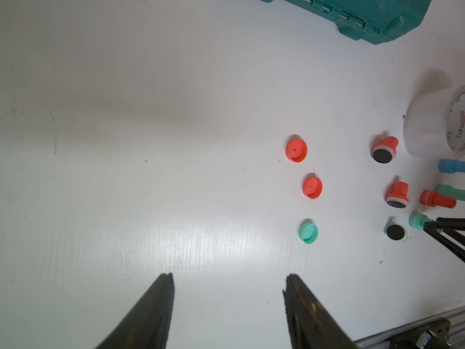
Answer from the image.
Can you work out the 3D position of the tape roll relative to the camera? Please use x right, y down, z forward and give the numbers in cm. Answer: (29.0, -7.3, 26.4)
